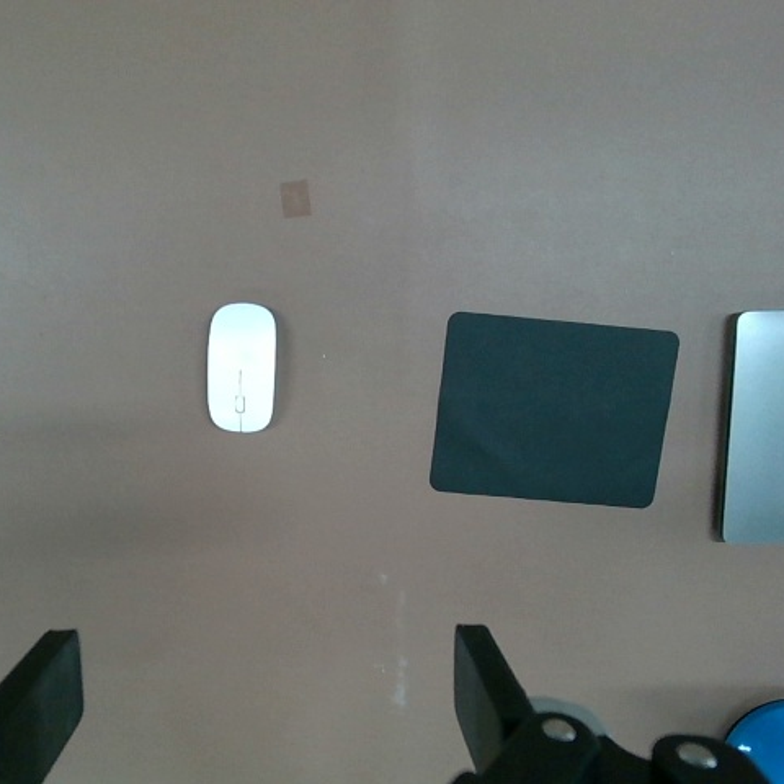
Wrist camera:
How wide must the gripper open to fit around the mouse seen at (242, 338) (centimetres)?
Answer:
roughly 5.8 cm
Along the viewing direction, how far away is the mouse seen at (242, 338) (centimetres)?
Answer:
roughly 54.8 cm
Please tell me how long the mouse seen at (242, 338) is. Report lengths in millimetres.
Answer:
roughly 113 mm
